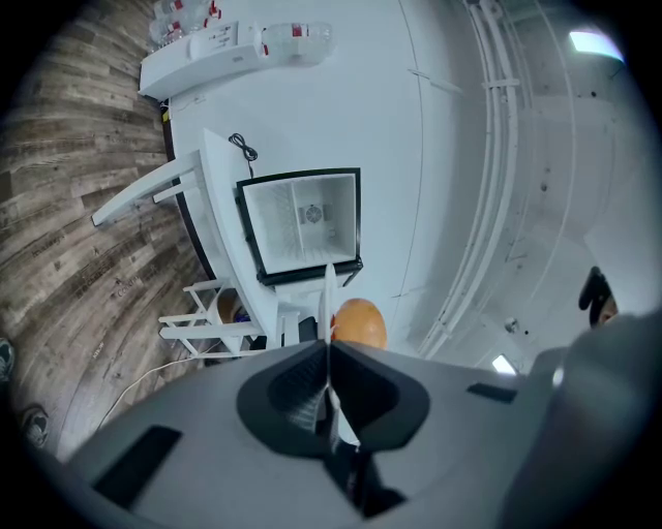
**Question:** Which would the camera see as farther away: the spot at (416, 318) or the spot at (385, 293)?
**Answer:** The spot at (416, 318)

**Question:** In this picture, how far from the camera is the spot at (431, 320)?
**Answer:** About 8.0 feet

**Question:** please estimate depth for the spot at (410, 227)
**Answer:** About 4.8 feet

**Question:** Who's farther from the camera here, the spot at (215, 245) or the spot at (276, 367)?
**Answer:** The spot at (215, 245)

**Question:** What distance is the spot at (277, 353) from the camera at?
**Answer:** About 0.3 feet

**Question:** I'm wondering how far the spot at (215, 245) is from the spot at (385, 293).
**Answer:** About 6.1 feet

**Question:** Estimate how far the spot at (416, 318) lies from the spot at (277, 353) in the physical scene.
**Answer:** About 9.3 feet

